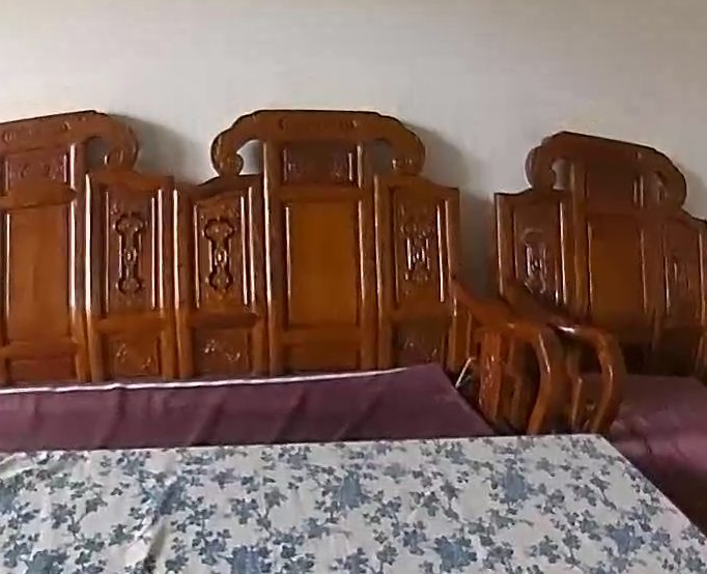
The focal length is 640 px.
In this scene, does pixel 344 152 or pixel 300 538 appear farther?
pixel 344 152

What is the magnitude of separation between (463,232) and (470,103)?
1.162 feet

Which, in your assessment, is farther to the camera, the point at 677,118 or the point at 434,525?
the point at 677,118

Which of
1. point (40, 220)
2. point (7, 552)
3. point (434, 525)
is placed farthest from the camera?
point (40, 220)

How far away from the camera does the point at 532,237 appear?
1.664 meters

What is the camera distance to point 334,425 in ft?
4.115

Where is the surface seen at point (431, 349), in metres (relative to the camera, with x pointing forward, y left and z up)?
(1.610, -0.199, -0.155)

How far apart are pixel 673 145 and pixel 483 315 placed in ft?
3.072

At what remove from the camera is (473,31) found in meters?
1.618

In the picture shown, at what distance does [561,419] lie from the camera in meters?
1.176

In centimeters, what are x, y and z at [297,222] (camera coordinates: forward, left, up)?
(156.7, 13.5, 16.2)

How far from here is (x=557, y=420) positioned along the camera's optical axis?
1.092 m

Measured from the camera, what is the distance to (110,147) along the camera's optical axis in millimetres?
1497

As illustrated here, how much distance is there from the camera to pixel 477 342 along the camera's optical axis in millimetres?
1453

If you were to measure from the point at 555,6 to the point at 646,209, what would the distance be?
625 millimetres

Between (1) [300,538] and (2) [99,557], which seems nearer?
(2) [99,557]

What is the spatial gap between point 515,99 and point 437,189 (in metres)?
0.356

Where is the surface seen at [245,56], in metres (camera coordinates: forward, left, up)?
(1.550, 0.257, 0.603)

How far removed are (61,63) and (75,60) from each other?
37mm

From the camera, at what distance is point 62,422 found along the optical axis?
1216 mm

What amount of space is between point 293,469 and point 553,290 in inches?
41.81

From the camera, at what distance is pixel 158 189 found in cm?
152.0

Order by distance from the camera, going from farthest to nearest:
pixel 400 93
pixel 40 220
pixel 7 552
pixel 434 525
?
pixel 400 93, pixel 40 220, pixel 434 525, pixel 7 552
